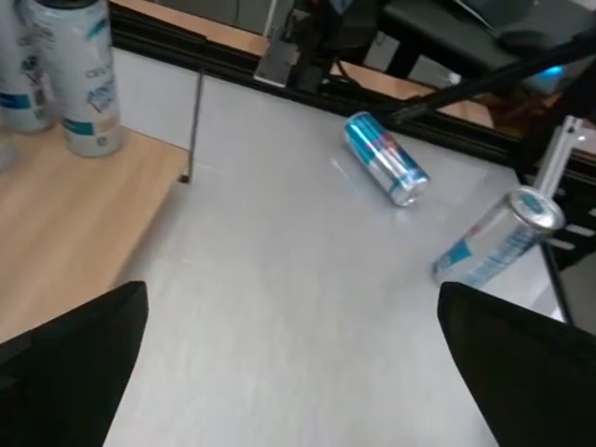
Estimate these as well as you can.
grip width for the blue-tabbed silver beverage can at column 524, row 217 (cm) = 5.0
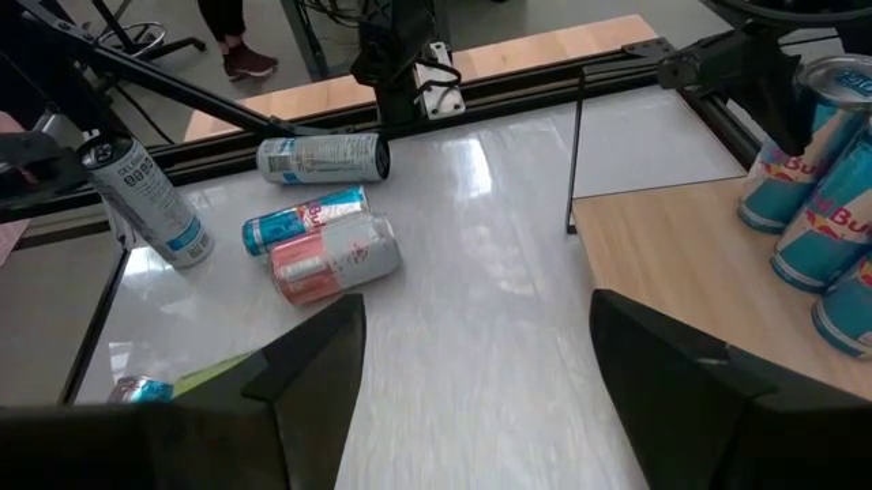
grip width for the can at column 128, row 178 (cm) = 5.3
